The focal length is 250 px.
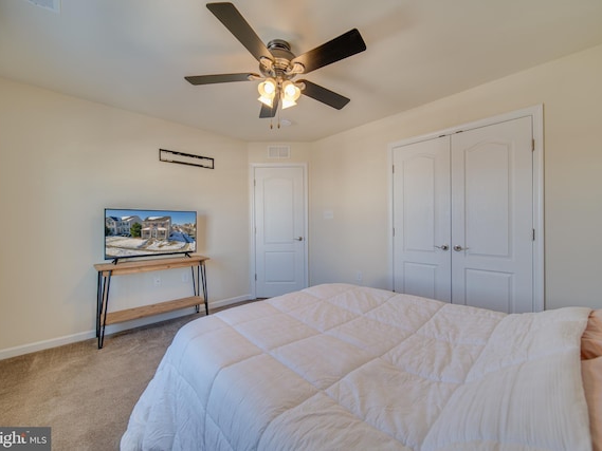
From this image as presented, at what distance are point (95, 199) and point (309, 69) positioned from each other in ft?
8.81

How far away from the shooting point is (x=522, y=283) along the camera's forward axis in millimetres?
2135

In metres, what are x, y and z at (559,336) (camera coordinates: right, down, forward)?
(0.94, 0.40, 0.86)

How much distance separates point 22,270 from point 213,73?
8.47ft

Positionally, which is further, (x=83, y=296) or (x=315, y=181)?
(x=315, y=181)

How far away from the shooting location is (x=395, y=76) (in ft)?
7.20

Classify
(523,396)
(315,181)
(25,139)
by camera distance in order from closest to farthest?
1. (523,396)
2. (25,139)
3. (315,181)

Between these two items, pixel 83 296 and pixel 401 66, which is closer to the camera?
pixel 401 66

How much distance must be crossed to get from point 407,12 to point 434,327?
1879 millimetres

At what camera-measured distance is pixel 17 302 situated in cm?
256

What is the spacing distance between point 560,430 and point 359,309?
1.14 m

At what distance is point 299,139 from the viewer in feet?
13.0

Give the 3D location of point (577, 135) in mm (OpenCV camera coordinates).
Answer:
(2184, -708, 1854)

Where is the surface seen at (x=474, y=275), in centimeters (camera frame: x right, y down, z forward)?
(175, 50, 243)

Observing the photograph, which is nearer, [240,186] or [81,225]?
[81,225]

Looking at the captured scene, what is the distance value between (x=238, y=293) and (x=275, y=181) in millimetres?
1861

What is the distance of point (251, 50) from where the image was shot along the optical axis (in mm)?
1536

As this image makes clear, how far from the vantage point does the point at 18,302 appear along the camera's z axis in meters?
2.56

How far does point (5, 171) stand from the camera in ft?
8.19

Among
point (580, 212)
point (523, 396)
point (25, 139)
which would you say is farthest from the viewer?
point (25, 139)

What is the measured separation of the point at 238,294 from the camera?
4.02 meters

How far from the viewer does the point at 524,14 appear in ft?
4.95

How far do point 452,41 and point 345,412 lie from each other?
2.35 meters
